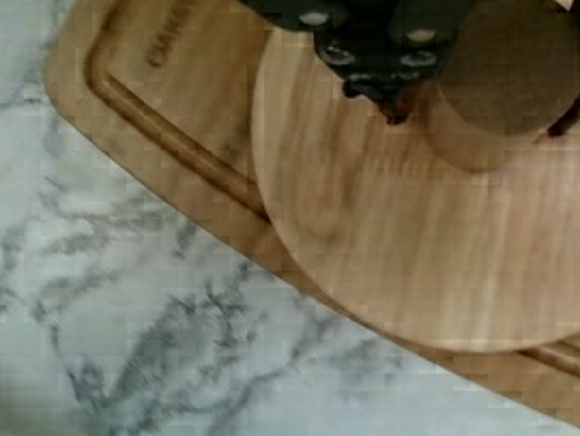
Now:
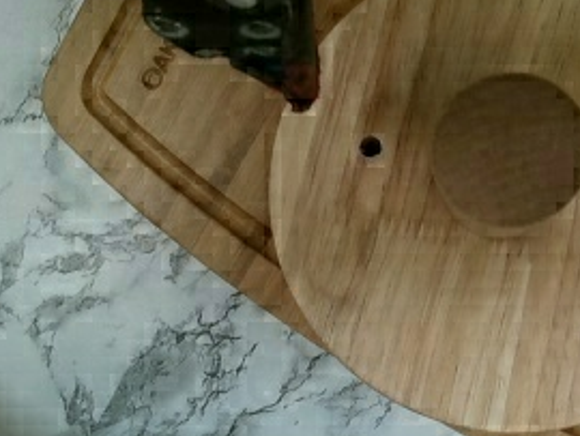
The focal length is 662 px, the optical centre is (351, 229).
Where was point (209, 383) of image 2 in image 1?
[219, 351]
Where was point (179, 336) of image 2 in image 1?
[188, 308]
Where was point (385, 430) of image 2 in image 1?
[395, 385]
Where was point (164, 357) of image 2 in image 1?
[173, 330]
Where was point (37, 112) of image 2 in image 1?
[35, 96]
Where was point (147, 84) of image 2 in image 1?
[151, 63]
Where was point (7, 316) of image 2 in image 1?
[10, 299]
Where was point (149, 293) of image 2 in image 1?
[157, 269]
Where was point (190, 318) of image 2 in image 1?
[198, 291]
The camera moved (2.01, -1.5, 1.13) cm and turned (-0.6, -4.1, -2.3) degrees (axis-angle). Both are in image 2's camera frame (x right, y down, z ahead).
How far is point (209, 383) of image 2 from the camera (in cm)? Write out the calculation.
Match in image 1: (219, 351)
Lens distortion: small
With the camera's turn undone = (219, 351) rotated by (0.6, 4.1, 2.3) degrees = (263, 338)
Shift in x = 263 - 209 = 54 px
Pixels from centre = 263 - 351 = -88 px
Depth = (focal length * move right - pixels from centre * move ahead) / shift = (662 * 2.01 - (-88) * 1.13) / 54 = (1330.62 - (-99.44)) / 54 = 1430.06 / 54 = 26.5 cm
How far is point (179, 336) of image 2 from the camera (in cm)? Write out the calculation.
Match in image 1: (188, 308)
Lens distortion: small
With the camera's turn undone = (188, 308) rotated by (0.6, 4.1, 2.3) degrees = (235, 294)
Shift in x = 235 - 179 = 56 px
Pixels from centre = 235 - 351 = -116 px
Depth = (focal length * move right - pixels from centre * move ahead) / shift = (662 * 2.01 - (-116) * 1.13) / 56 = (1330.62 - (-131.08)) / 56 = 1461.7 / 56 = 26.1 cm
